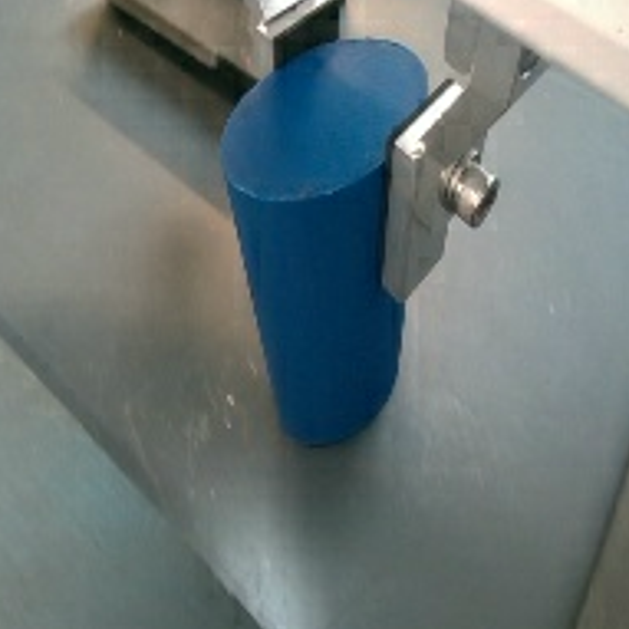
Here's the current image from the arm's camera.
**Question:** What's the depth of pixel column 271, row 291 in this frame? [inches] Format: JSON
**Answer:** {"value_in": 5.4}

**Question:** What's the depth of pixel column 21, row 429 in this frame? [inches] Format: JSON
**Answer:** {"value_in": 6.9}

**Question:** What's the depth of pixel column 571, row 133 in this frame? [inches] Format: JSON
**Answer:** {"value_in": 9.9}

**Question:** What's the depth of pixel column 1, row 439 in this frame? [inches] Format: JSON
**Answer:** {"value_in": 6.6}

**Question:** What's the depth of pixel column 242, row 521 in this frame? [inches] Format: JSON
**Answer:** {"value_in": 7.3}

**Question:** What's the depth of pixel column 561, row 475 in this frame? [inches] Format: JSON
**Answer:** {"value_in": 7.3}

